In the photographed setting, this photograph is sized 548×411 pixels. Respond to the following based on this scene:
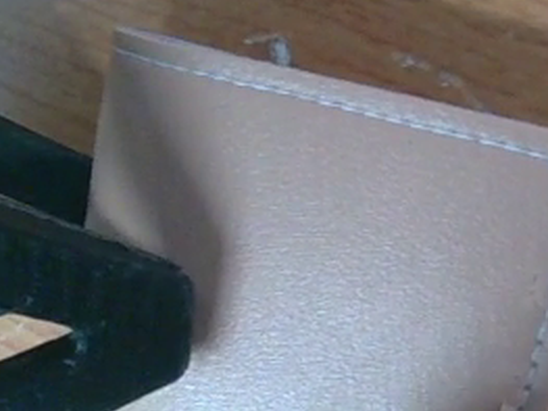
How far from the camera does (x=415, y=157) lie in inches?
3.67

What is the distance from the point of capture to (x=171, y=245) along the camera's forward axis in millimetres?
111

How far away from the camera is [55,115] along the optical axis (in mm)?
153

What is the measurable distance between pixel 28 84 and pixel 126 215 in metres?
0.053

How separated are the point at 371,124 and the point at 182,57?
0.027 meters

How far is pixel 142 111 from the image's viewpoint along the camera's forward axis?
0.359 ft

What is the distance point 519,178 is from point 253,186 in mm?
33

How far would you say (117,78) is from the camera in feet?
0.365

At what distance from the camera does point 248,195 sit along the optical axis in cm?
10.3

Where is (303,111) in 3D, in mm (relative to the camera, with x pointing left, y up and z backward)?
(-4, 11, -99)

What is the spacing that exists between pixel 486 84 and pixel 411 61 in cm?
1.2

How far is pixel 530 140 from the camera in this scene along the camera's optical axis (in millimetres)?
88

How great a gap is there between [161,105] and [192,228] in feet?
0.053

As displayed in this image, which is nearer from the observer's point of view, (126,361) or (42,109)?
(126,361)

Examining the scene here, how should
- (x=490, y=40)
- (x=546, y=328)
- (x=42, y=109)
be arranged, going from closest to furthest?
(x=546, y=328) → (x=490, y=40) → (x=42, y=109)

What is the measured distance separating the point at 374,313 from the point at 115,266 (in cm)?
3.2

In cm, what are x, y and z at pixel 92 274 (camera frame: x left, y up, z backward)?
(2.1, -0.8, -9.9)

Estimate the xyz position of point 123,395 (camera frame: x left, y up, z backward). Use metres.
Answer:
(0.019, -0.025, -0.107)

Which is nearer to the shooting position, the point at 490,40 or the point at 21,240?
the point at 21,240

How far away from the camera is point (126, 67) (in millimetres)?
110

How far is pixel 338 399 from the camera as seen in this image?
0.331 ft

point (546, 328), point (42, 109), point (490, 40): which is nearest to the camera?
point (546, 328)

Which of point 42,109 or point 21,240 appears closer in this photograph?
point 21,240
